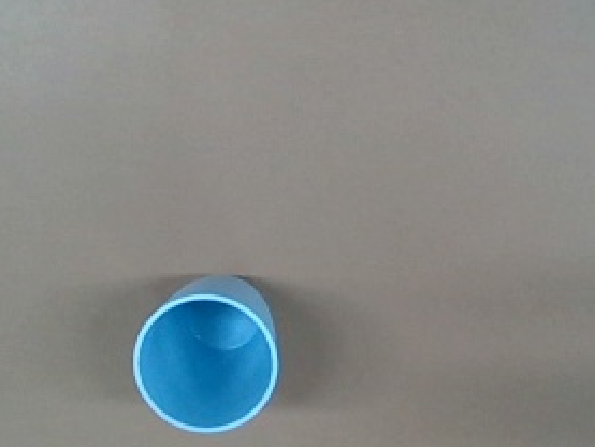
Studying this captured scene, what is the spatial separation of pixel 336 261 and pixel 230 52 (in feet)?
0.49

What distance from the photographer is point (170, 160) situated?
536mm

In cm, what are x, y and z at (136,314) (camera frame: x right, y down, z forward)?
(-10.6, 6.1, 55.3)

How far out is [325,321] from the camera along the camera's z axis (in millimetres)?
551

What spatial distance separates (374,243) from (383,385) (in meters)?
0.10

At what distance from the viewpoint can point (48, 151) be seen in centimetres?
53.7

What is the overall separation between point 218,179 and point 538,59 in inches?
8.54

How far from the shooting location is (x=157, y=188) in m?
0.54

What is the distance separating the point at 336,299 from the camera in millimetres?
548

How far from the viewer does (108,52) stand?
52.6cm

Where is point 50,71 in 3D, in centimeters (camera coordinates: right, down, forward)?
(-15.6, -9.6, 52.9)

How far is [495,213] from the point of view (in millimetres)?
537

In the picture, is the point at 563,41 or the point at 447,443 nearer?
the point at 563,41

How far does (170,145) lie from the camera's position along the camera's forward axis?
0.54 meters

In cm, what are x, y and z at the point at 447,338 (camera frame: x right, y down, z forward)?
(10.0, 7.6, 55.1)

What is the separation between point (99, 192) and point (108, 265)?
0.159ft

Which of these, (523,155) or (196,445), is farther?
(196,445)

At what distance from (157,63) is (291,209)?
0.12m

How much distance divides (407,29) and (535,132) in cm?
10.5

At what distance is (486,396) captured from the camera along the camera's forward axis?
0.56 meters
